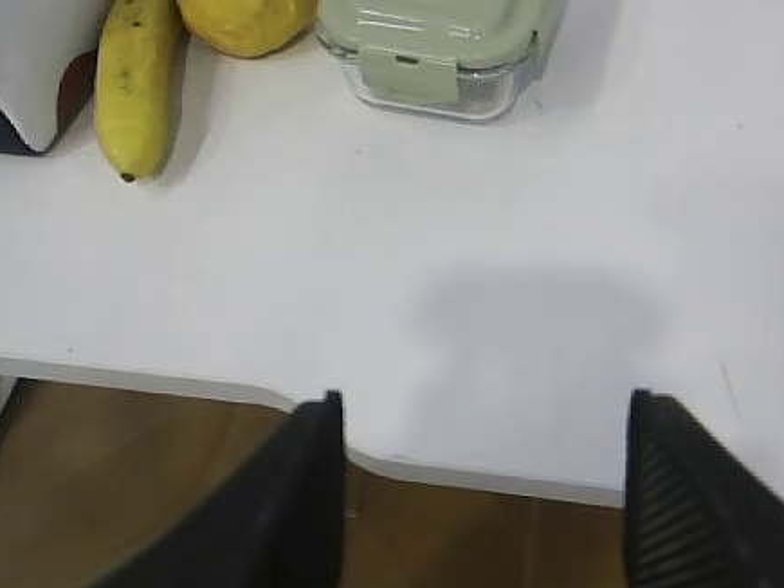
Suppose the arm on whichever side of the frame is closer handles the banana. Is that the left-side arm? -> yes
In a selfie-style mirrored version of this photo, is the banana on the right side? -> yes
